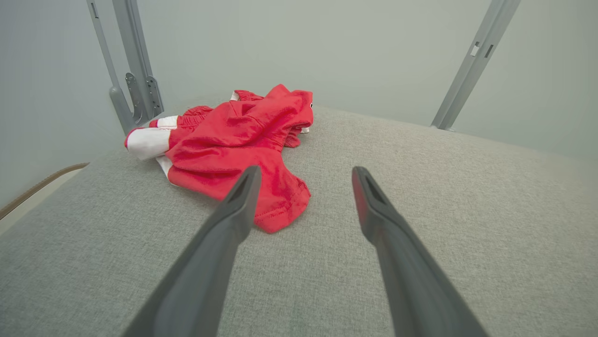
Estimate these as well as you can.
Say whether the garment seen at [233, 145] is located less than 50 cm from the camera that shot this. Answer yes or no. Yes
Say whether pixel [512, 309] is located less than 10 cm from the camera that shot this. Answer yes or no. No
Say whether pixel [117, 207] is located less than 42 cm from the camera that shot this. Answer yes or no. Yes
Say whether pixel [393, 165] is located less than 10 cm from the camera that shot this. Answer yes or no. No
